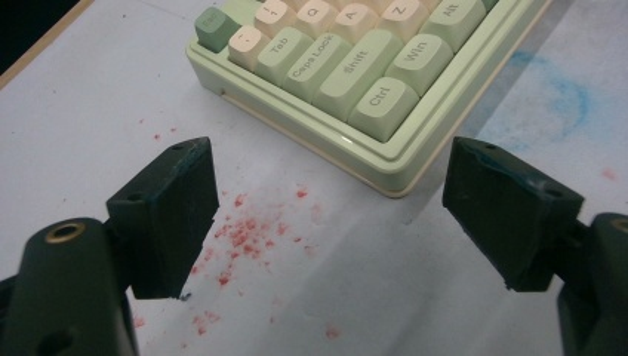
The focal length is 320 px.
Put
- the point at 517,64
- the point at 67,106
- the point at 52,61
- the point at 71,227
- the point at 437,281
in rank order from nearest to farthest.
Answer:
the point at 71,227, the point at 437,281, the point at 517,64, the point at 67,106, the point at 52,61

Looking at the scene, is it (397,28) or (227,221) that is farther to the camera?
(227,221)

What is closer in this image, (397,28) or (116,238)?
(116,238)

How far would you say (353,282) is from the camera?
0.12 m

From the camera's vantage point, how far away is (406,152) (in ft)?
0.38

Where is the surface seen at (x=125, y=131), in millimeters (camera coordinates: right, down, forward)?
(-124, -31, 211)

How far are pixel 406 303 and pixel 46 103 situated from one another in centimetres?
31.5

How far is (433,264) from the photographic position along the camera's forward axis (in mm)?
114

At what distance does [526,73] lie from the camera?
13.3 cm

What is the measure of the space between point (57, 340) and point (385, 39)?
131 mm

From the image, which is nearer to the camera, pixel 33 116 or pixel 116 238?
pixel 116 238

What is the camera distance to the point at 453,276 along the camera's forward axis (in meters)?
0.11

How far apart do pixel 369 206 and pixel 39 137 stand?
26.3 cm

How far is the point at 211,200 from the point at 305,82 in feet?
0.20

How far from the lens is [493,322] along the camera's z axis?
10.1 centimetres

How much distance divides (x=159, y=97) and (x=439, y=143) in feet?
0.60

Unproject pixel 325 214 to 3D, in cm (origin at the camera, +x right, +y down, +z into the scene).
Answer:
(0.5, 1.6, 13.7)

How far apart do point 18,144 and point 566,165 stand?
0.35 meters

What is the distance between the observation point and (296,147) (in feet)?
0.52

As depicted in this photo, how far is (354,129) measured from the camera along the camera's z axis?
122 millimetres

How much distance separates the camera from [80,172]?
0.21 m

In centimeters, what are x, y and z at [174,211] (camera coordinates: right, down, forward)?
(-3.4, 0.8, 7.9)

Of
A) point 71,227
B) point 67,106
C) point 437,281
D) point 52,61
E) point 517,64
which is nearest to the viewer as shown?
point 71,227
